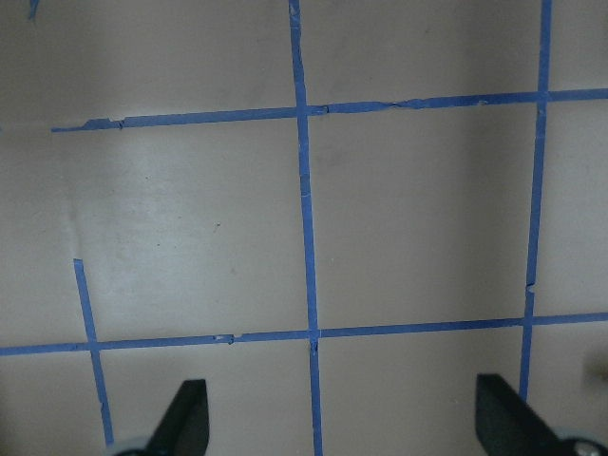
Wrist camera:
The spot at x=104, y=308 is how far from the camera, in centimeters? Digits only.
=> 48.7
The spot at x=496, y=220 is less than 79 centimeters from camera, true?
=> Yes
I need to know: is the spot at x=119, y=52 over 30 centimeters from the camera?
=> Yes
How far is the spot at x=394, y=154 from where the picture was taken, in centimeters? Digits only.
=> 45.0
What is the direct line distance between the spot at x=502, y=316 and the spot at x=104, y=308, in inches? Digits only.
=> 17.4
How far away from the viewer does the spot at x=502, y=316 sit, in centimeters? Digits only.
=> 49.2
